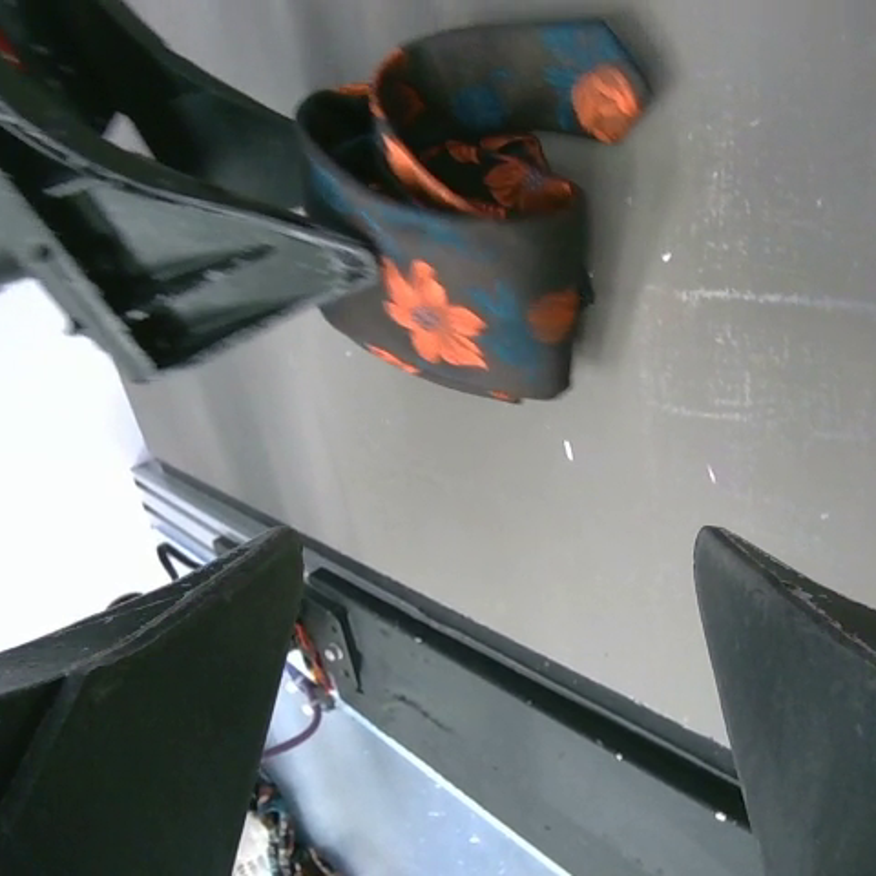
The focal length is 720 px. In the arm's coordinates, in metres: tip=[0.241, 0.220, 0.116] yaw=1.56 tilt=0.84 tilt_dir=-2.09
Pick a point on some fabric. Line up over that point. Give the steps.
Fabric: pixel (427, 163)
Going straight down, the gripper lands at: (742, 392)
Gap right in the picture ≈ -0.103 m
Gap up in the picture ≈ 0.058 m
Picture right, in the arm's axes = (cos(yaw), sin(yaw)) = (cos(1.56), sin(1.56)) = (0.011, 1.000)
Picture up, in the arm's axes = (-sin(yaw), cos(yaw)) = (-1.000, 0.011)
Move = gap right × picture right + gap up × picture up = -0.103 × (0.011, 1.000) + 0.058 × (-1.000, 0.011) = (-0.059, -0.102) m
Goal = tip + move = (0.241, 0.220) + (-0.059, -0.102) = (0.182, 0.118) m
Distance to move = √((-0.059)² + (-0.102)²) = 0.118 m
Lined up before the move (within 0.02 m)? 0.118 ≥ 0.02, so no
